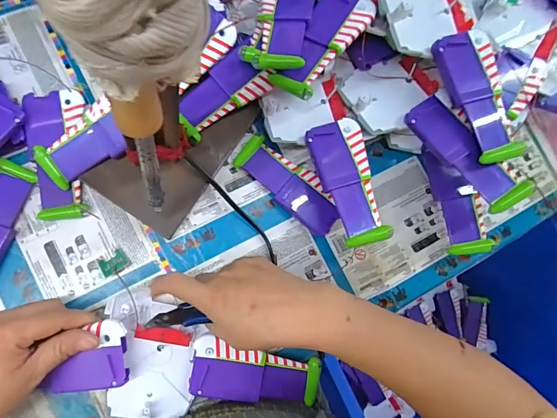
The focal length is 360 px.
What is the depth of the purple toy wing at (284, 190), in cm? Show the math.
Opposite edges: (243, 144), (335, 222)
Physical size ≈ 12.1 cm
Size in the image = √((335 - 243)² + (222 - 144)²) = 121 px
Depth = focal length × physical size / size in the image = 360 × 12.1 / 121 = 36.0 cm
